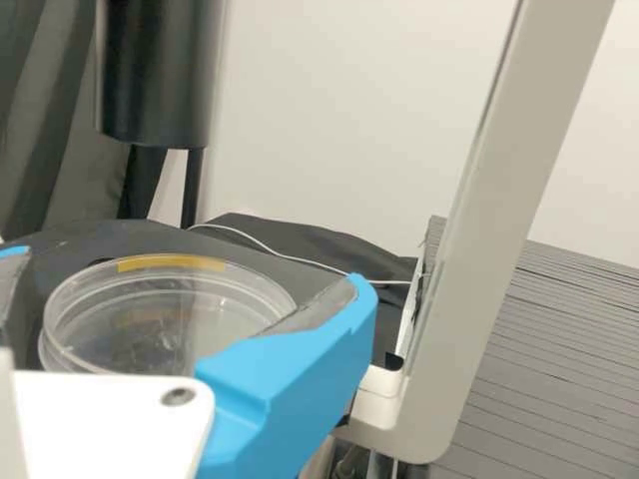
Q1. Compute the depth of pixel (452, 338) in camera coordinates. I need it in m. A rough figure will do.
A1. Somewhere near 0.16 m.

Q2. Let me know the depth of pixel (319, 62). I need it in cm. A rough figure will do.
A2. Roughly 77 cm from the viewpoint.

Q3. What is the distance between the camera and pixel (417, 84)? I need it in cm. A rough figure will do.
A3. I'd say 74 cm.

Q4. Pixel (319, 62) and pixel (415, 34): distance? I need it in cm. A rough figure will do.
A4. Approximately 16 cm.

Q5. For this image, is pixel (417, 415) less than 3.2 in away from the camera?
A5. No

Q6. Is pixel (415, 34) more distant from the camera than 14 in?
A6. Yes

